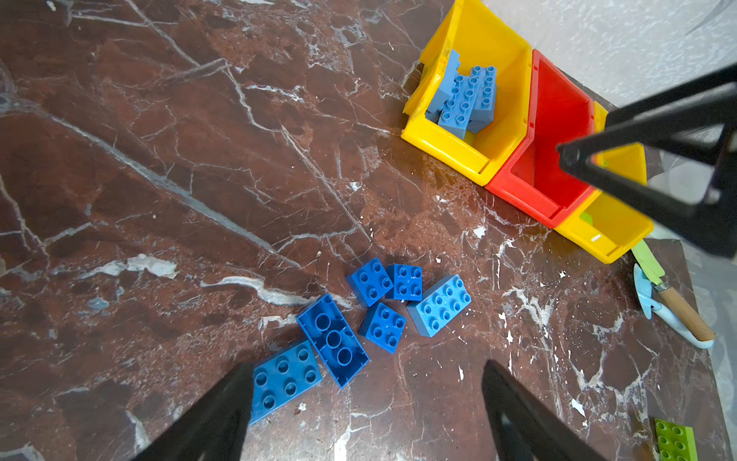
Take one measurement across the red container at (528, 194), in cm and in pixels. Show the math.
Physical size ≈ 18.7 cm
Opposite edges: (530, 215), (576, 86)
Size in the image = sqrt((576 - 530)^2 + (215 - 86)^2) = 137 px
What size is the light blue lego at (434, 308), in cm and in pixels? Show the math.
Physical size ≈ 6.7 cm
Opposite edges: (415, 324), (464, 286)
Size in the image = sqrt((464 - 415)^2 + (324 - 286)^2) = 62 px
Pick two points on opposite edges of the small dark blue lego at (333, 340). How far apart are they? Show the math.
Physical size ≈ 3.2 cm
Opposite edges: (317, 351), (351, 330)
Size in the image = sqrt((351 - 317)^2 + (351 - 330)^2) = 40 px
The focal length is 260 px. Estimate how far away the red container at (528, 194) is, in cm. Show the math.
Distance from the camera = focal length * physical size / size in the image = 260 * 18.7 / 137 = 35.5 cm
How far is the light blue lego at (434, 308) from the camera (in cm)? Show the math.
Distance from the camera = focal length * physical size / size in the image = 260 * 6.7 / 62 = 28.1 cm
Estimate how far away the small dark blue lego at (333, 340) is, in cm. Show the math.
Distance from the camera = focal length * physical size / size in the image = 260 * 3.2 / 40 = 20.8 cm
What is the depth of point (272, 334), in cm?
21.6
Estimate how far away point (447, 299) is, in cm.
26.7
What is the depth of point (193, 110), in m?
0.232
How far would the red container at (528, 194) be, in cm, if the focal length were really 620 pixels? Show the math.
Distance from the camera = focal length * physical size / size in the image = 620 * 18.7 / 137 = 84.6 cm
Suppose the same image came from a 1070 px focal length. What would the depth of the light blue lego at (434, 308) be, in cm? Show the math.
Distance from the camera = focal length * physical size / size in the image = 1070 * 6.7 / 62 = 115.6 cm
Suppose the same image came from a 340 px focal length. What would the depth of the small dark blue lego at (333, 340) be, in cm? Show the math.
Distance from the camera = focal length * physical size / size in the image = 340 * 3.2 / 40 = 27.2 cm
